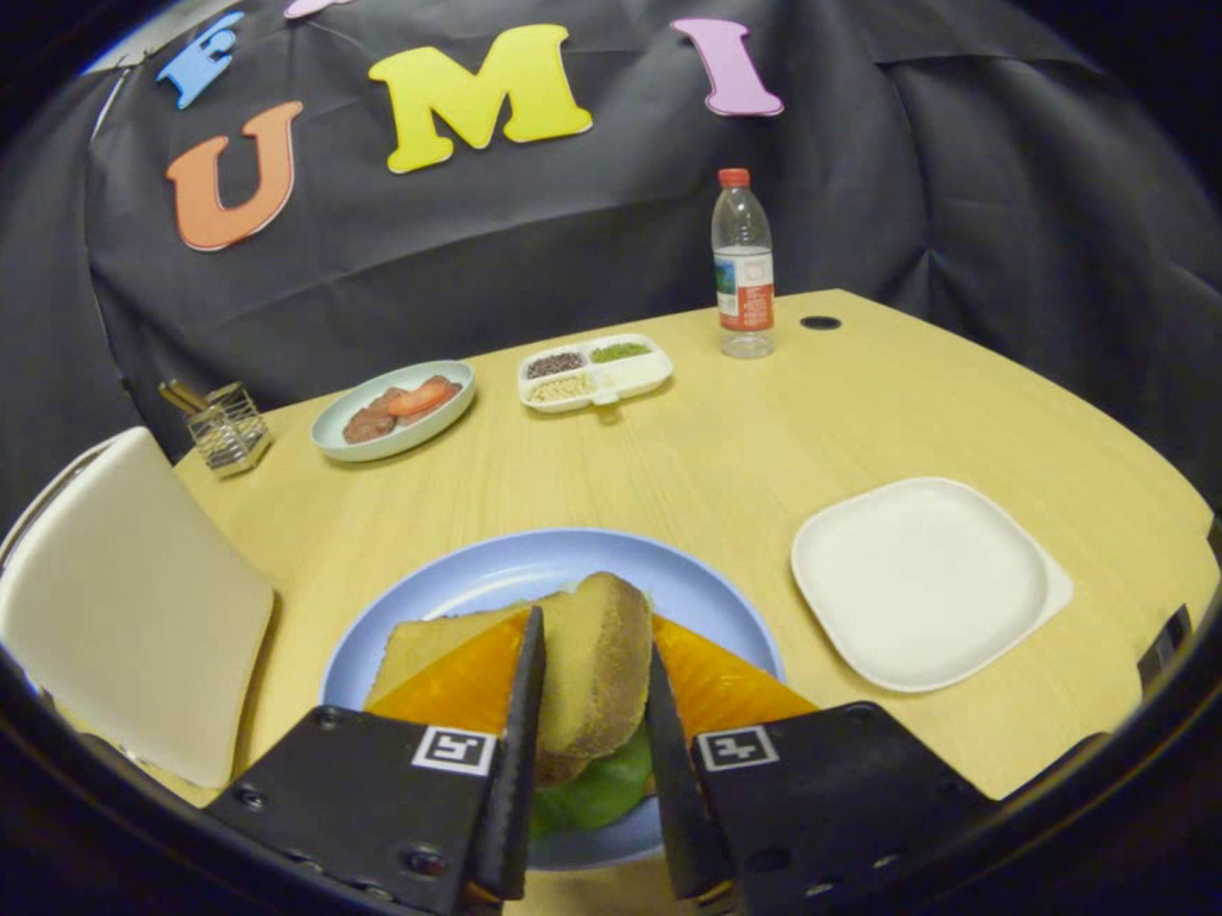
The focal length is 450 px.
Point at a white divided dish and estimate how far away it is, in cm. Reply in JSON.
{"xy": [596, 382], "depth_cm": 47.2}
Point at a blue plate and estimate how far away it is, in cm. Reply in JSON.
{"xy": [515, 568], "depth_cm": 24.1}
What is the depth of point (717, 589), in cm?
18.7
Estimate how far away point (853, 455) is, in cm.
30.2
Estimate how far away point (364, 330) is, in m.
0.690
